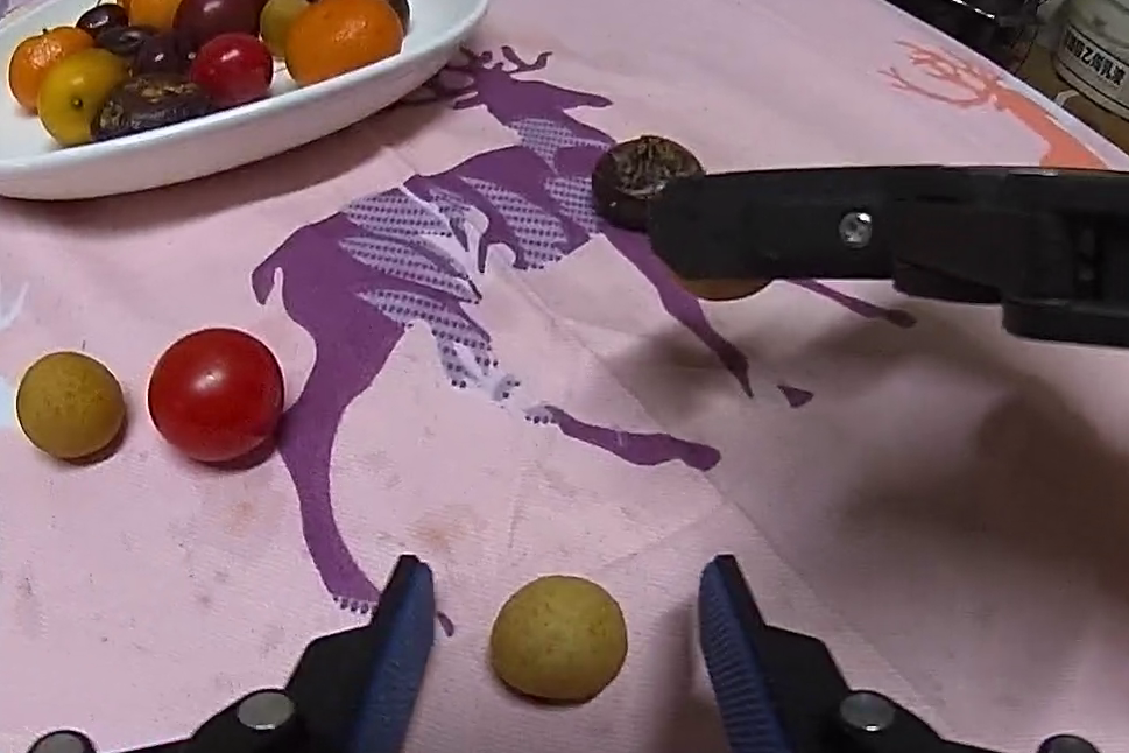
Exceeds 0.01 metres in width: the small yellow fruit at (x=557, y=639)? yes
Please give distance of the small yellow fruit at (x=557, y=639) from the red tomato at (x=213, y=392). 0.086 metres
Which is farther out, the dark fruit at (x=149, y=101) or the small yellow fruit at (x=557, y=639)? the dark fruit
